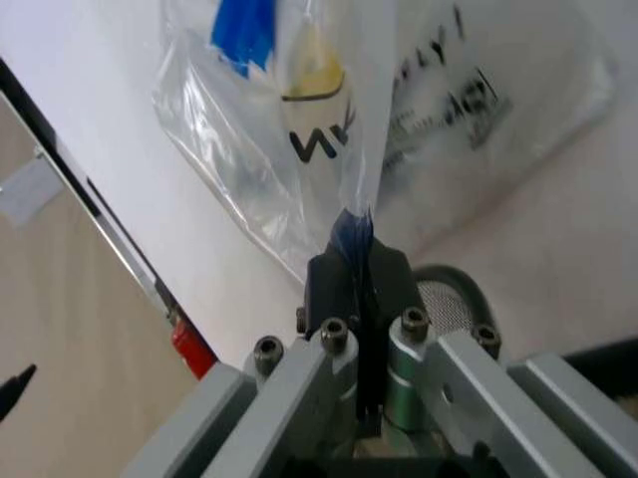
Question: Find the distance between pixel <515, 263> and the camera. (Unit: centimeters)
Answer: roughly 35.5 cm

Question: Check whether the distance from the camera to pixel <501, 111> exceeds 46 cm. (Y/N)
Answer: N

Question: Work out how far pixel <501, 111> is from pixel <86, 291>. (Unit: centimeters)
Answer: roughly 222.6 cm

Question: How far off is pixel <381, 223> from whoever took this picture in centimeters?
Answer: roughly 40.4 cm

